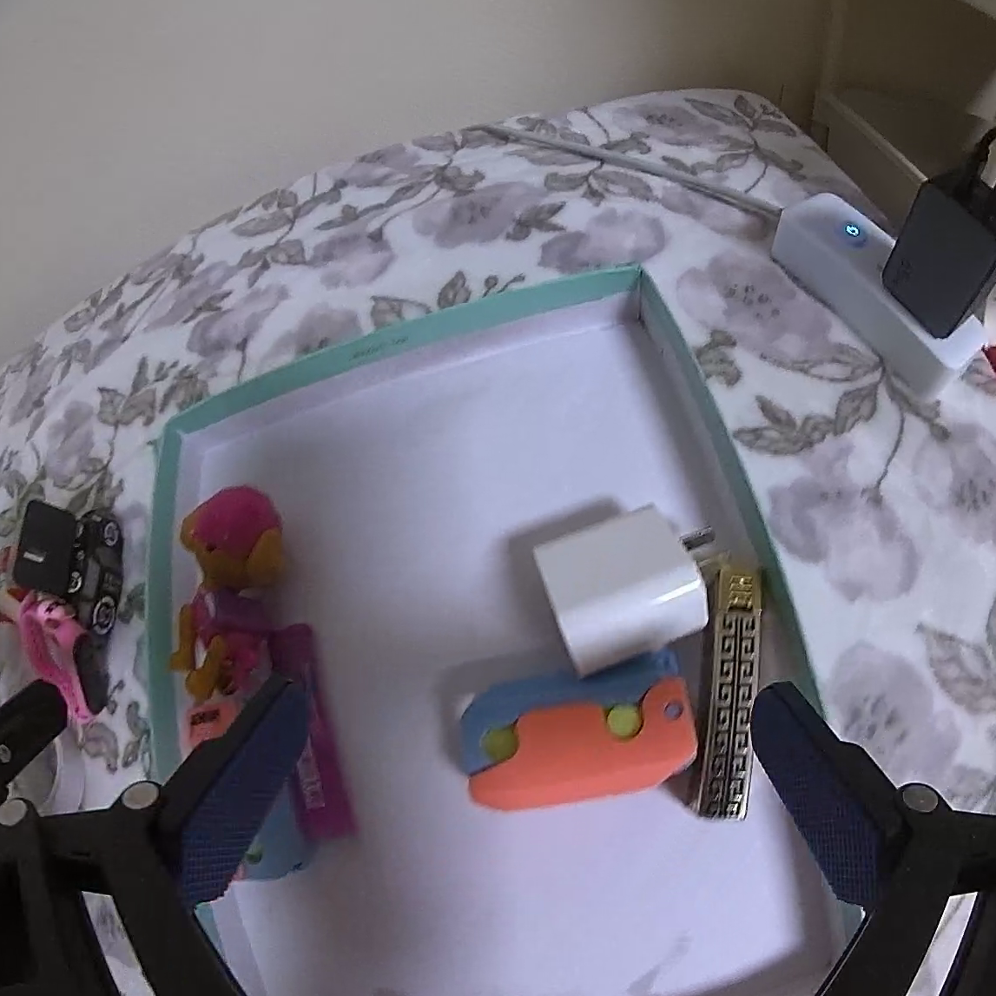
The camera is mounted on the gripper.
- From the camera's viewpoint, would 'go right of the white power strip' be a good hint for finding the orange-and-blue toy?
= no
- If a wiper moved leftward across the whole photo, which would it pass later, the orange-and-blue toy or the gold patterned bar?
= the orange-and-blue toy
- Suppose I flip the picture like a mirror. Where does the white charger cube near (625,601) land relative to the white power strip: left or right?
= right
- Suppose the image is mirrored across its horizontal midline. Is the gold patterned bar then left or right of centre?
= right
